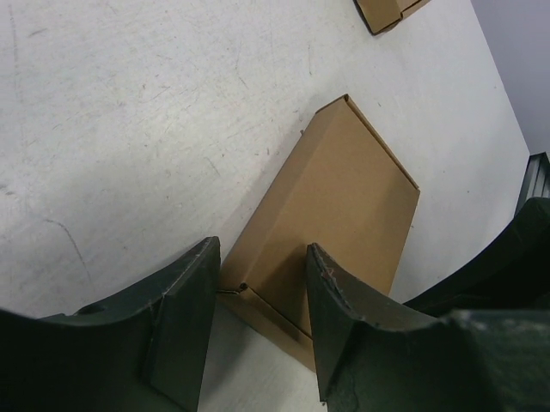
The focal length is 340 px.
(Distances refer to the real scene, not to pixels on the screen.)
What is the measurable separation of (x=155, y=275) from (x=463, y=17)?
1.614 ft

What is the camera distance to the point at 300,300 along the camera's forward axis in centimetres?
15.1

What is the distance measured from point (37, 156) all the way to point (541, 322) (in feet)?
0.459

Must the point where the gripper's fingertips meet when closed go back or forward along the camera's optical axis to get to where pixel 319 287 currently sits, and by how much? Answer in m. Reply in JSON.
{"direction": "back", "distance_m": 0.047}

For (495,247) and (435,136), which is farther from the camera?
(435,136)

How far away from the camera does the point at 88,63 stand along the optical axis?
13.1cm

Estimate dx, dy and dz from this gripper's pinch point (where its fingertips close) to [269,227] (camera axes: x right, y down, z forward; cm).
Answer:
(0.3, -0.9, 0.0)

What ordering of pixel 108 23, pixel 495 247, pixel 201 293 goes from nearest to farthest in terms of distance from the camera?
pixel 201 293, pixel 108 23, pixel 495 247

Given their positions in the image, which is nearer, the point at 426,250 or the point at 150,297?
the point at 150,297

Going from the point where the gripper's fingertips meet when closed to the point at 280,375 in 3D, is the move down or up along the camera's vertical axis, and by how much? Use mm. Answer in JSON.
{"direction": "down", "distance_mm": 65}

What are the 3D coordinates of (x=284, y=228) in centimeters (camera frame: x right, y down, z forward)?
(0.5, 0.8, 15.1)

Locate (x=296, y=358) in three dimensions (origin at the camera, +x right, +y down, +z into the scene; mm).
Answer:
(11, 74, 169)

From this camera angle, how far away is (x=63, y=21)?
12.8 centimetres

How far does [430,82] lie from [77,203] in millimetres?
328

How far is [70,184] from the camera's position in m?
0.121

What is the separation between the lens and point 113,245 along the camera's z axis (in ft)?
0.418

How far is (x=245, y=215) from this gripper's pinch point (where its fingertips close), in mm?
25

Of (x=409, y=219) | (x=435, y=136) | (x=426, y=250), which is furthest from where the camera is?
(x=435, y=136)

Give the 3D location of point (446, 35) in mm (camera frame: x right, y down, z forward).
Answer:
(193, -195, 373)

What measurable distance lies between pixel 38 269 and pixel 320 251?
0.098 m

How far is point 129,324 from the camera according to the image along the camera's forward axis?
0.060 metres

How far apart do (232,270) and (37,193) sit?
78 mm

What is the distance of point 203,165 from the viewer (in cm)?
15.7

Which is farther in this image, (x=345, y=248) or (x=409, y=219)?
(x=409, y=219)

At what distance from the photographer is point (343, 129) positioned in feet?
0.617

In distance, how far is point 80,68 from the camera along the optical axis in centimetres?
12.9

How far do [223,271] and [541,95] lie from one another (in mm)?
610
